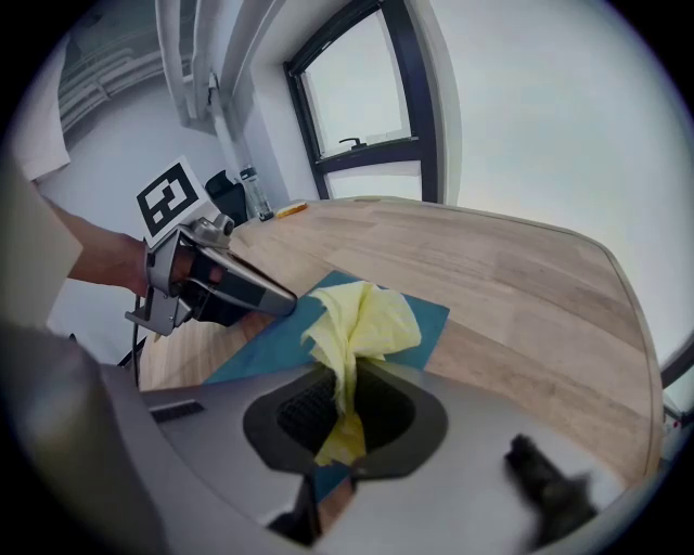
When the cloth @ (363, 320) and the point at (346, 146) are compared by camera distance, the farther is the point at (346, 146).
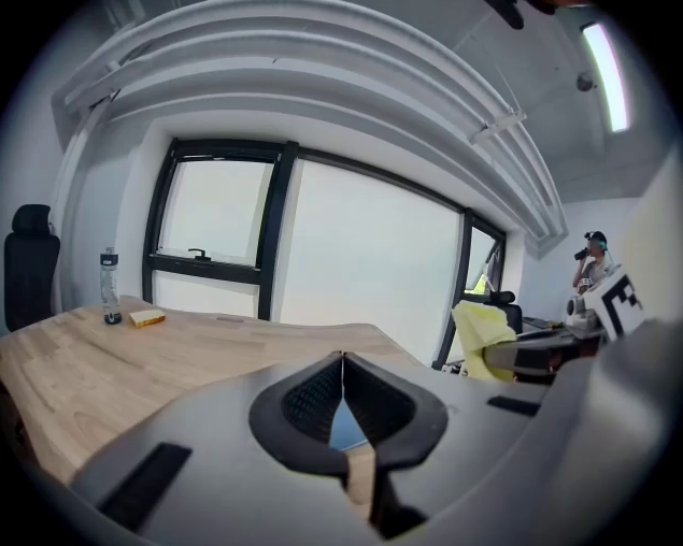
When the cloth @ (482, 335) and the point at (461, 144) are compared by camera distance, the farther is the point at (461, 144).
